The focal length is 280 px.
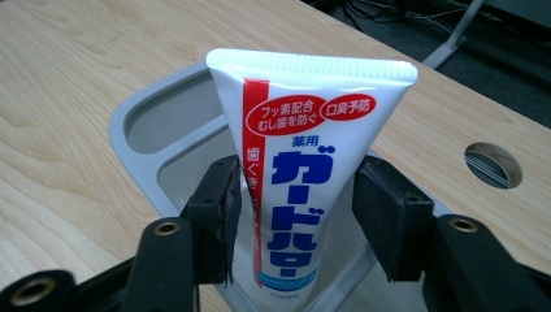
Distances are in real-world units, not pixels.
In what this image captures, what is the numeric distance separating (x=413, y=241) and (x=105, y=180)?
231 mm

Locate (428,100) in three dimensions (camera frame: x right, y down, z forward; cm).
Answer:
(16.1, -5.8, 29.5)

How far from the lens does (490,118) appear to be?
28.6 cm

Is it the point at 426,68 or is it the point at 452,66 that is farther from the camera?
the point at 452,66

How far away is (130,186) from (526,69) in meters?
1.830

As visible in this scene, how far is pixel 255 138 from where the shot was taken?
0.072 meters

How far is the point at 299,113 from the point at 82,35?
14.32 inches

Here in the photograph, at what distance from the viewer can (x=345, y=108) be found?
0.219 feet

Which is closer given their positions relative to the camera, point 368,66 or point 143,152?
point 368,66

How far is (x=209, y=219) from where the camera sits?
68 mm

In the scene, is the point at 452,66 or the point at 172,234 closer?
the point at 172,234

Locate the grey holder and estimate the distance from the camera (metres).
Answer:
(140, 152), 0.110 metres

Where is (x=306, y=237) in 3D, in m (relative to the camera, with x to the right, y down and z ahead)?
(0.010, 0.026, 0.090)

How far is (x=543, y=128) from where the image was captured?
11.13 inches

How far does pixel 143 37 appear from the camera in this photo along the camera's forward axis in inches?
12.82

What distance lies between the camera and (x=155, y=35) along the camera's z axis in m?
0.329

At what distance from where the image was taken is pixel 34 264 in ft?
0.619

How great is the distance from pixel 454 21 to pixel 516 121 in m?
1.622

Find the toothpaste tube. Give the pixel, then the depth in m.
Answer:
(306, 169), 0.077 m
